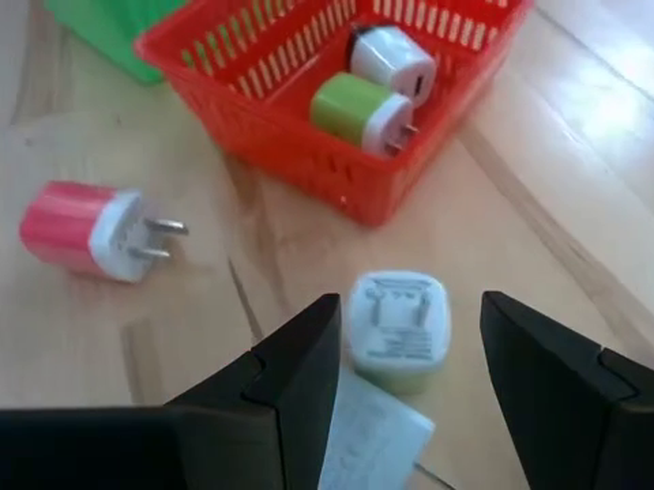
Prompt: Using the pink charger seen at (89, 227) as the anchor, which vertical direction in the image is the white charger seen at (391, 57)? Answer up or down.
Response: Up.

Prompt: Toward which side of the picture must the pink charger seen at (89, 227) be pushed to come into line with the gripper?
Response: Right.

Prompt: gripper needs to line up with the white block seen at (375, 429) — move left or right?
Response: Left.

